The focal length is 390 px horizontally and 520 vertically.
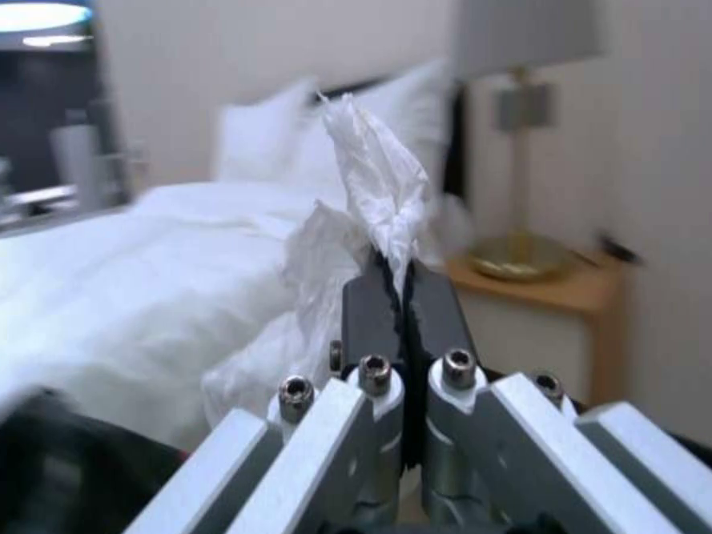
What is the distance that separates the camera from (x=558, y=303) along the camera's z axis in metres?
0.777

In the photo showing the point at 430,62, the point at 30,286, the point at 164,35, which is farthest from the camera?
the point at 164,35

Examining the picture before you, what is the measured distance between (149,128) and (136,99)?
0.253 metres

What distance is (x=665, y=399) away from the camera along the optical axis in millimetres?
1009

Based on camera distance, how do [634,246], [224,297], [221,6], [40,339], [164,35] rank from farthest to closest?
[164,35] > [221,6] > [634,246] > [224,297] > [40,339]

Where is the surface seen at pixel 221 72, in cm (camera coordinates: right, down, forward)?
(-76.7, -83.6, 223.8)

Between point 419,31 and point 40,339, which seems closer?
point 40,339

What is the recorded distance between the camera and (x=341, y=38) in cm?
157.8

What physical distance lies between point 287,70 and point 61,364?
1525 mm

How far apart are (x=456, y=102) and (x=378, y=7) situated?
43.4 centimetres

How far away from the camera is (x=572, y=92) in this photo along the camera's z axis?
3.439ft

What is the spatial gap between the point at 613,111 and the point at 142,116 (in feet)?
10.908

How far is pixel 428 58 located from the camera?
133.1cm

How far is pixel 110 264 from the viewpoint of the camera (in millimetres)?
920

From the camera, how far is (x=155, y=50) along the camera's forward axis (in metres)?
2.779

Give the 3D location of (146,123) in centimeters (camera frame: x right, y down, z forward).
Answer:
(-170.2, -87.5, 316.9)

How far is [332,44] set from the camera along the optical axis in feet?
5.312

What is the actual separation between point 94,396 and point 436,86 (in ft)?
3.531

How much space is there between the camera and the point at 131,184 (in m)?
3.729

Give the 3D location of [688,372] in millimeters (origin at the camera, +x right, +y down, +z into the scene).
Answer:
(826, 197, 964)

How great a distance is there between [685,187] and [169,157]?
306.8cm

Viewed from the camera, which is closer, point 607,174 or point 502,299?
point 502,299

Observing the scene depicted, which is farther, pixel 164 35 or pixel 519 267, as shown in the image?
pixel 164 35
